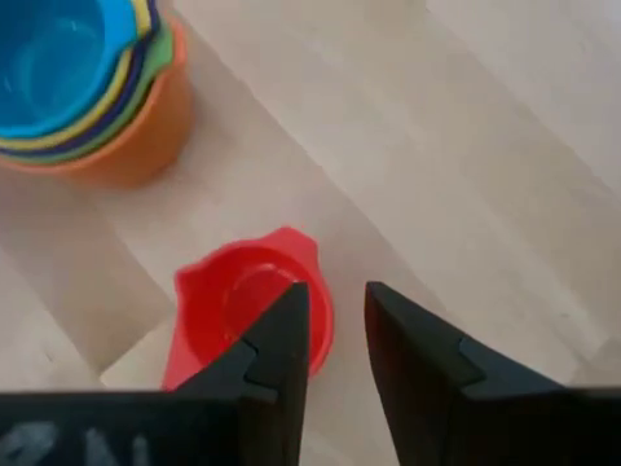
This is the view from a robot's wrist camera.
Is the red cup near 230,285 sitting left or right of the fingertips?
Left, judging by the image.
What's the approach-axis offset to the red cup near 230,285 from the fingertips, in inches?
Still 2.5 inches.
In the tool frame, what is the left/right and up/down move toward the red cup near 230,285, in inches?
Move the gripper 1.6 inches left and 1.1 inches down.
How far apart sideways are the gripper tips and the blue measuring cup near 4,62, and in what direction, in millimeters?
Roughly 123 millimeters left.
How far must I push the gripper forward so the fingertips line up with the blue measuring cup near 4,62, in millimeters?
75 millimeters in the pointing direction.
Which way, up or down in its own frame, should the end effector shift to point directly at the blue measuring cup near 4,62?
Go up.
